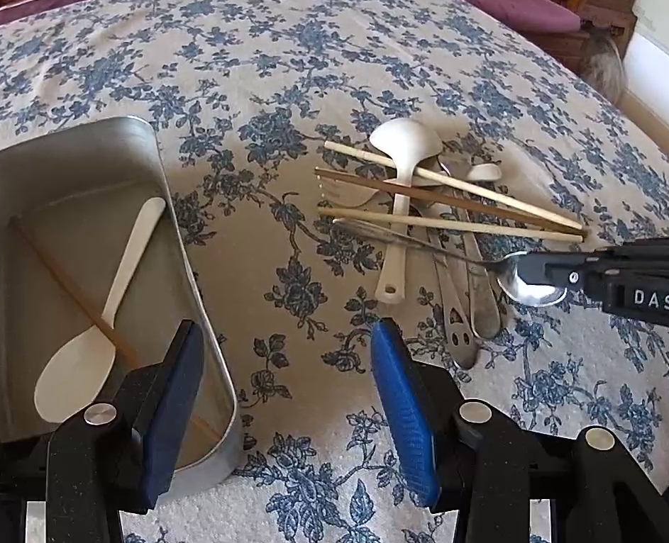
Q1. Depth of the point at [465, 312] from the viewer?
a. 94.6 cm
b. 24.1 cm
c. 47.7 cm
A1. b. 24.1 cm

Q2. Work out which of the point at [222, 242] and the point at [570, 103] is closer to the camera.
a. the point at [570, 103]
b. the point at [222, 242]
A2. b. the point at [222, 242]

Q3. Depth-wise, the point at [350, 181] or the point at [37, 49]: which comes first?
a. the point at [350, 181]
b. the point at [37, 49]
A3. a. the point at [350, 181]

Q4. At what distance from the camera does the point at [371, 70] appear?
a. 15.9 cm
b. 39.6 cm
c. 25.1 cm
d. 62.4 cm
A4. b. 39.6 cm

Q5. distance the point at [37, 49] and the point at [371, 70]
a. 40.5 cm
b. 79.3 cm
A5. a. 40.5 cm

Q6. Tell me how far it is between the point at [422, 386] and the point at [222, 242].
a. 9.2 cm
b. 36.8 cm
c. 18.4 cm
A6. c. 18.4 cm

